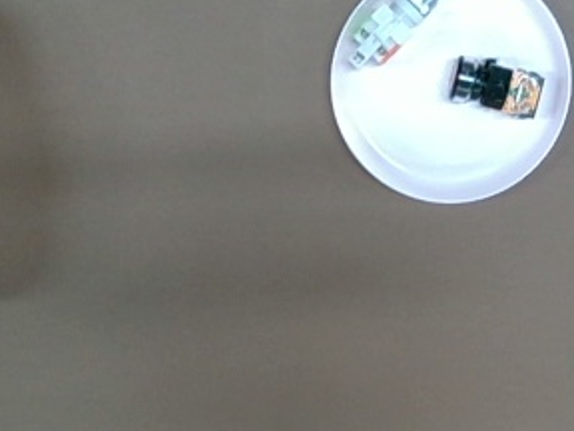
3D dist the pale pink plate near column 445, row 156 to the spot at pixel column 417, row 348 (inches) ... 6
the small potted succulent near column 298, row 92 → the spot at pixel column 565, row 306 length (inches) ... can't see any small potted succulent
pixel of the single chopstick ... single chopstick not found
range to the spot at pixel column 106, row 130 (inches) ... 26
